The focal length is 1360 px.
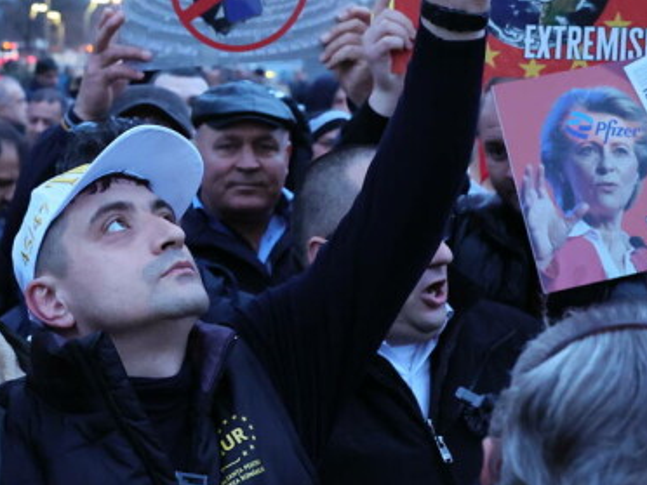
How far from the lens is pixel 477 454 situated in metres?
3.39

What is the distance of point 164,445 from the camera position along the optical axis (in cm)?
253

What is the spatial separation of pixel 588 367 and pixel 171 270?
3.53 ft

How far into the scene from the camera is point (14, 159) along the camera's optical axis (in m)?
6.93

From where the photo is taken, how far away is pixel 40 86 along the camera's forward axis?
16716 millimetres

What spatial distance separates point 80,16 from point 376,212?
6555 centimetres

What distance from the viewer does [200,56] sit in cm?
488

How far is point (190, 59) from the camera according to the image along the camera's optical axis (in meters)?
4.87

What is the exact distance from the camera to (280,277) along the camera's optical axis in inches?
188

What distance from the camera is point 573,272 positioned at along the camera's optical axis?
12.8 feet

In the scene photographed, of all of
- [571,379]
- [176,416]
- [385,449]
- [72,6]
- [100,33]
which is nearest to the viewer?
[571,379]

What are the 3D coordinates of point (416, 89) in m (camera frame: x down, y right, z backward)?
(-0.31, 0.19, -2.75)

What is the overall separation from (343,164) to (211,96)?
135 centimetres

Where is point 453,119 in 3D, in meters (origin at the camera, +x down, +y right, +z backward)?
(-0.25, 0.26, -2.75)

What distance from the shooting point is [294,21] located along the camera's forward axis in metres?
4.97

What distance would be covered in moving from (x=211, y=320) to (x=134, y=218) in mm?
313

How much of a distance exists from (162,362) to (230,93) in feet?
8.19

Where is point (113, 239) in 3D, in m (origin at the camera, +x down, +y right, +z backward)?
(-0.01, -0.44, -2.82)

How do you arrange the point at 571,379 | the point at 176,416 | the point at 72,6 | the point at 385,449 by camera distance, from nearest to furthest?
the point at 571,379
the point at 176,416
the point at 385,449
the point at 72,6

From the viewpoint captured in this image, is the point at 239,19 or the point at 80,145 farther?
the point at 239,19

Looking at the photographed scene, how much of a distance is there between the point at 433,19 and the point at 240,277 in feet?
6.87

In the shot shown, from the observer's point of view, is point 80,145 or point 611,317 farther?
point 80,145

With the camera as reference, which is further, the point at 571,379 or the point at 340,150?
the point at 340,150
